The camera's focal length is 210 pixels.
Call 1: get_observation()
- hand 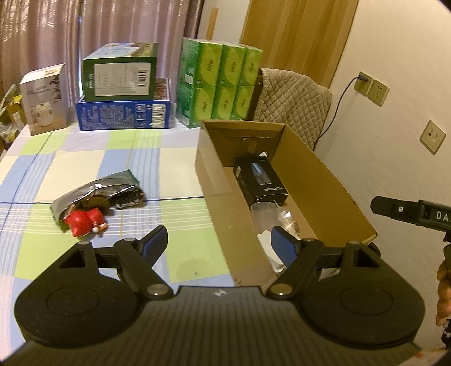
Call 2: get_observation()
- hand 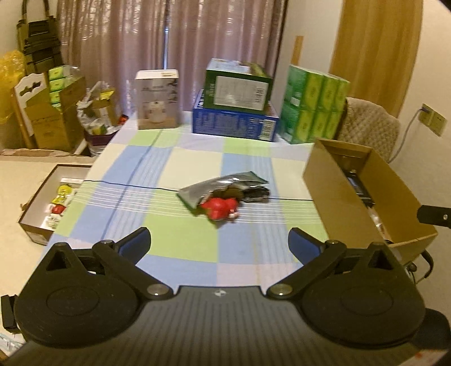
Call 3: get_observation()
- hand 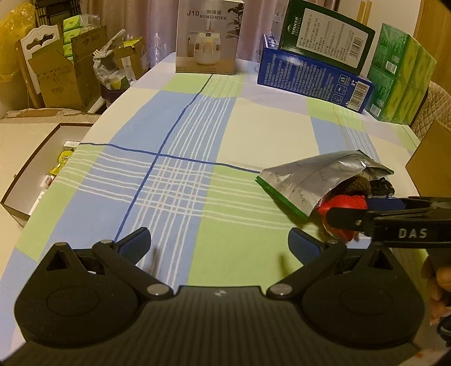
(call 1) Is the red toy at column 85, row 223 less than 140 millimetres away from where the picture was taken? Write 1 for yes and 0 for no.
0
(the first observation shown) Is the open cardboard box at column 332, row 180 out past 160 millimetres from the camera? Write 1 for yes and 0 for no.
1
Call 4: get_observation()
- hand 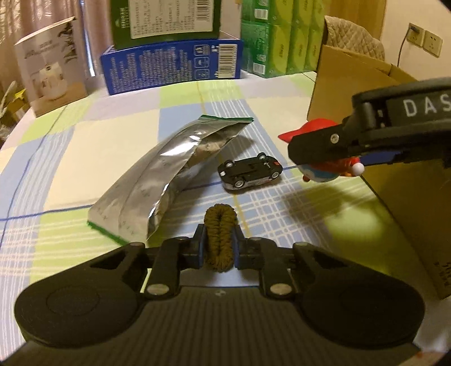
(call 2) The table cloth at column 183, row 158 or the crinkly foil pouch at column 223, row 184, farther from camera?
The table cloth
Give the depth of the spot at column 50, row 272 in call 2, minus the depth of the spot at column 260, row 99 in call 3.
-326 millimetres
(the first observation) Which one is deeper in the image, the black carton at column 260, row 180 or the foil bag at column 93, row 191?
The black carton
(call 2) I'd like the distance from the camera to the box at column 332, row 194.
405 millimetres
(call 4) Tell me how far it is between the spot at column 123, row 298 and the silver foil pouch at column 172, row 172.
113 millimetres
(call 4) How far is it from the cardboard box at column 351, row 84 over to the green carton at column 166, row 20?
321 millimetres
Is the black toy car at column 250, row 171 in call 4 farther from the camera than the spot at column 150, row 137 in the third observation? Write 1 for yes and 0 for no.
0
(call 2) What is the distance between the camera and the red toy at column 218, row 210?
400 millimetres
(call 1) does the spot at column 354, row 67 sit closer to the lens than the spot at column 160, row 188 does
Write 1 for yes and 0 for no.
0
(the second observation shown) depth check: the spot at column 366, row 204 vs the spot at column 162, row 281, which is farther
The spot at column 366, row 204
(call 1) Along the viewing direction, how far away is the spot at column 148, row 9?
1012 millimetres
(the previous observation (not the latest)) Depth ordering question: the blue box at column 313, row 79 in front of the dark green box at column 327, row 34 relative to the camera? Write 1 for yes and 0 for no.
0
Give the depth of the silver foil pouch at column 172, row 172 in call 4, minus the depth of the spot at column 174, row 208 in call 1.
-250 millimetres
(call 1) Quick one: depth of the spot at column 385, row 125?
615 millimetres
